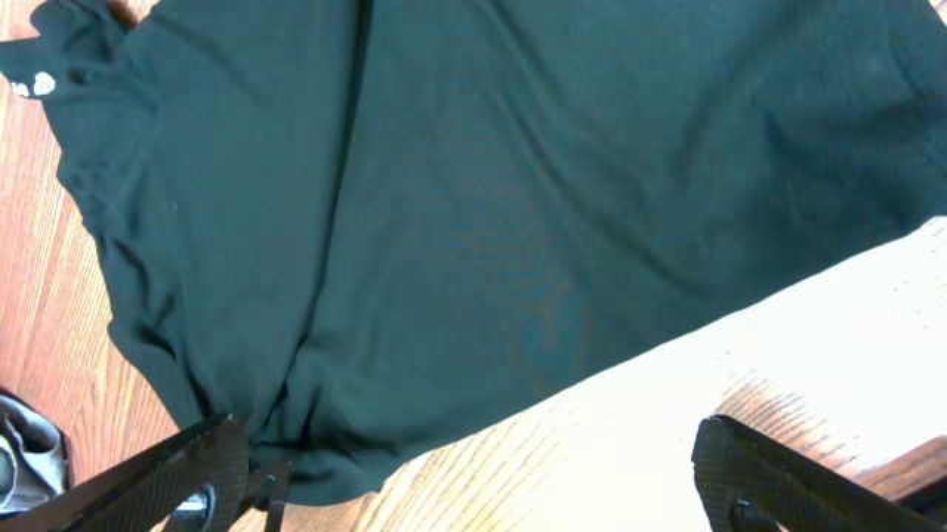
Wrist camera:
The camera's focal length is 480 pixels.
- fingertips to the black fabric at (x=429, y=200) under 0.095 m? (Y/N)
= N.
